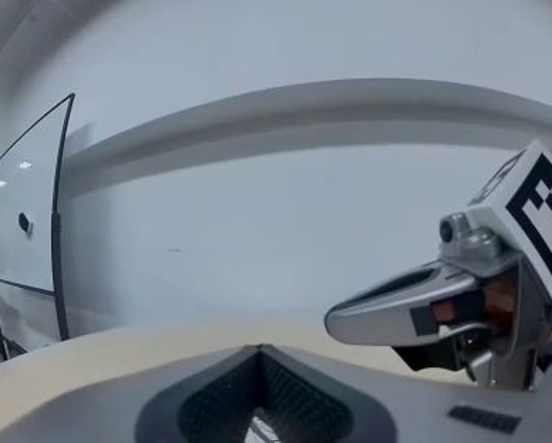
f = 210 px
I'd like the distance from the camera to the point at (306, 158). Roughly is fine. Answer in a sentence.
The camera is separated from the point at (306, 158) by 79 cm.

I'd like the distance from the camera to the point at (172, 295). Roughly is fine. Answer in a sentence.
The camera is separated from the point at (172, 295) by 83 cm.

I'd like the distance from the camera to the point at (296, 211). Roughly is fine. Answer in a sentence.
The camera is separated from the point at (296, 211) by 77 cm.

I'd like the distance from the camera to the point at (84, 126). Roughly is fine. Answer in a sentence.
The camera is separated from the point at (84, 126) by 85 cm.

